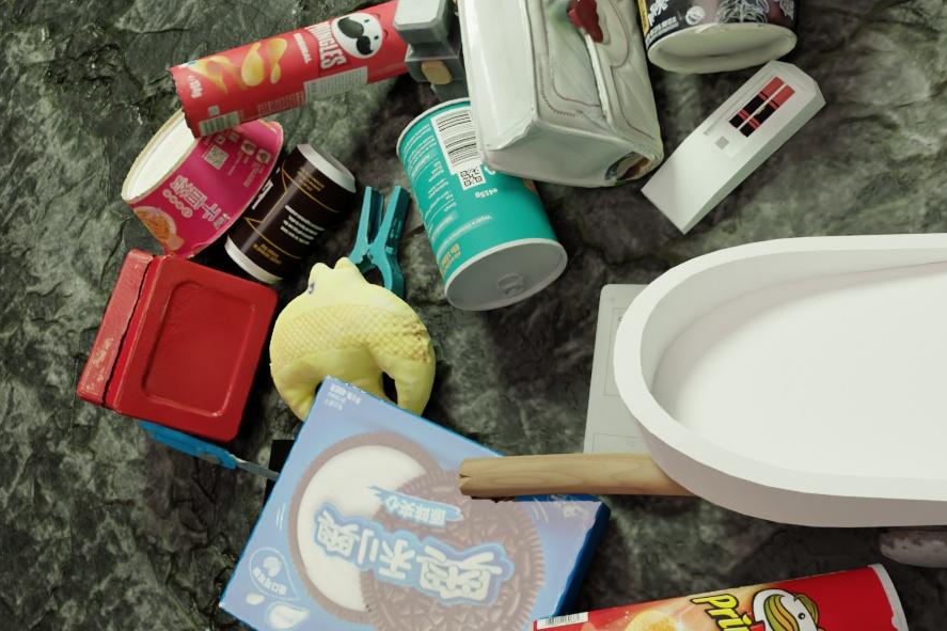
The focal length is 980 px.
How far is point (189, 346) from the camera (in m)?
0.864
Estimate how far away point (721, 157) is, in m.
0.723
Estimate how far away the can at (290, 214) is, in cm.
94.0
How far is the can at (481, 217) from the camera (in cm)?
80.3
